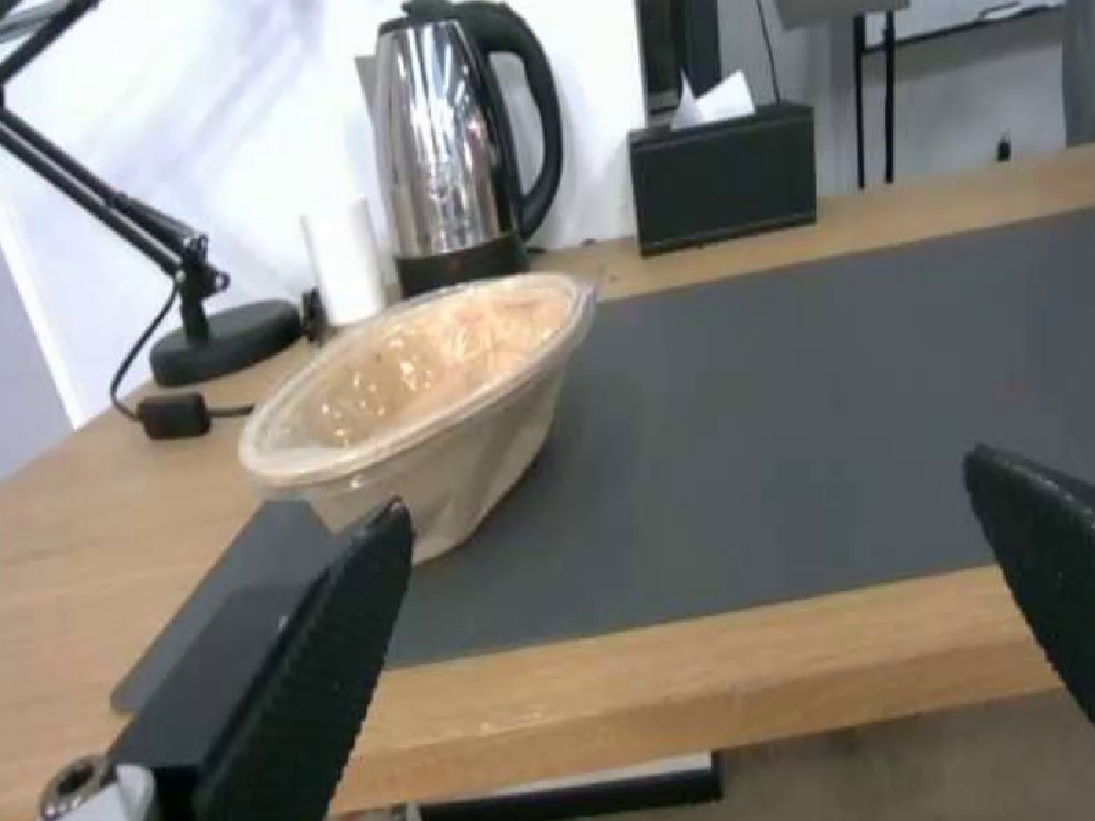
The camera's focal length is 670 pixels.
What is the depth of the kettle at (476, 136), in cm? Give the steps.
Actual size ≈ 20.1 cm
Edge pixels: (376, 150), (560, 126)
Size in pixels = √((560 - 376)² + (150 - 126)²) = 186 px
Depth = focal length · actual size / size in pixels = 670 · 20.1 / 186 = 72.4 cm
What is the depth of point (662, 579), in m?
0.28
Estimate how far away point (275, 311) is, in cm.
72.1
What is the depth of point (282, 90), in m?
0.81
